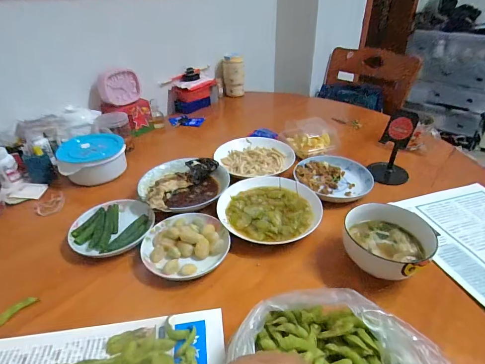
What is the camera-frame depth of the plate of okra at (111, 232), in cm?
58.7
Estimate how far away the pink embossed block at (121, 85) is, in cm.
90.2
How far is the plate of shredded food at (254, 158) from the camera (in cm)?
79.9
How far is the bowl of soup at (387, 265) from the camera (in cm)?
50.3
